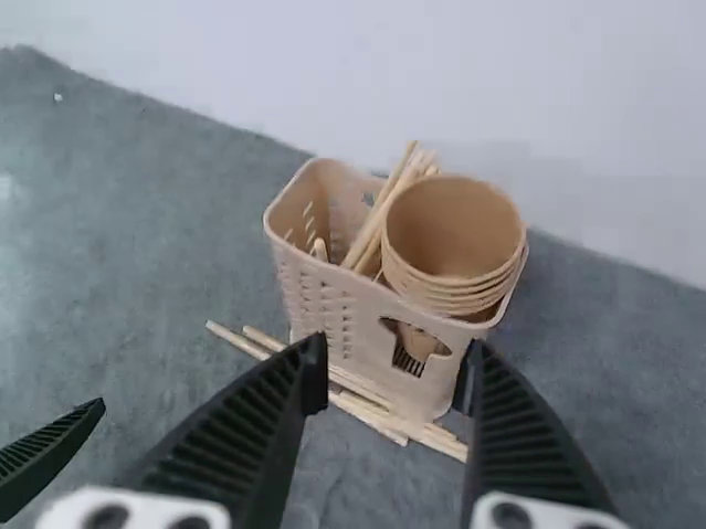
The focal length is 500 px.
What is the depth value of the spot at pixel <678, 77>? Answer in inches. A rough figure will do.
13 inches
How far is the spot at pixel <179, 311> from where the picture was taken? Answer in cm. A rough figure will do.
44 centimetres
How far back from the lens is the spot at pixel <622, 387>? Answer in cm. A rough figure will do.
40 centimetres
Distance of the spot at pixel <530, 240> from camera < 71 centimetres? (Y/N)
Y
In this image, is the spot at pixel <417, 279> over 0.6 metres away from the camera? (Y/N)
N
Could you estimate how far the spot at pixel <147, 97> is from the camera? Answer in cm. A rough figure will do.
58 centimetres
